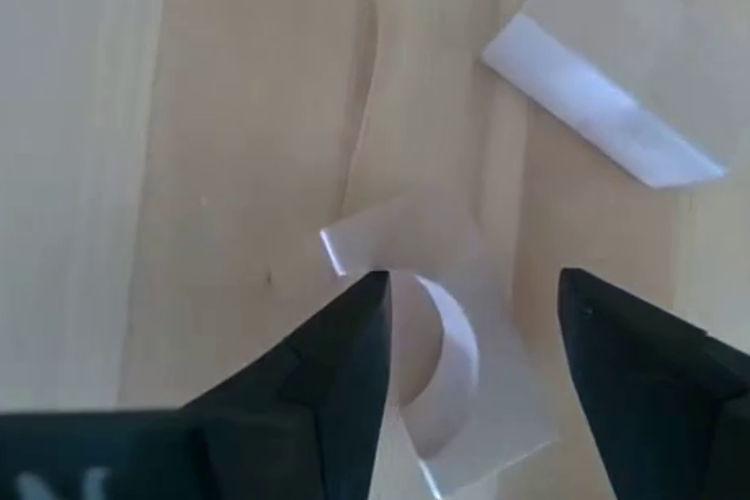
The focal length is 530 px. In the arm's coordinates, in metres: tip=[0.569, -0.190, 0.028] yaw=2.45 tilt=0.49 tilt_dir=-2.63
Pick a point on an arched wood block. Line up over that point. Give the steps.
Arched wood block: pixel (433, 353)
Where the gripper would land: (457, 294)
Gap right in the picture ≈ -0.002 m
Gap up in the picture ≈ -0.016 m
Picture right, in the arm's axes = (cos(yaw), sin(yaw)) = (cos(2.45), sin(2.45)) = (-0.770, 0.638)
Picture up, in the arm's axes = (-sin(yaw), cos(yaw)) = (-0.638, -0.770)
Move = gap right * picture right + gap up * picture up = -0.002 * (-0.770, 0.638) + (-0.016) * (-0.638, -0.770) = (0.012, 0.011) m
New position = tip + move = (0.569, -0.190) + (0.012, 0.011) = (0.581, -0.179) m
Distance to move = sqrt(0.012^2 + 0.011^2) = 0.016 m
Lined up before moving (within 0.02 m)? 0.016 < 0.02, so yes
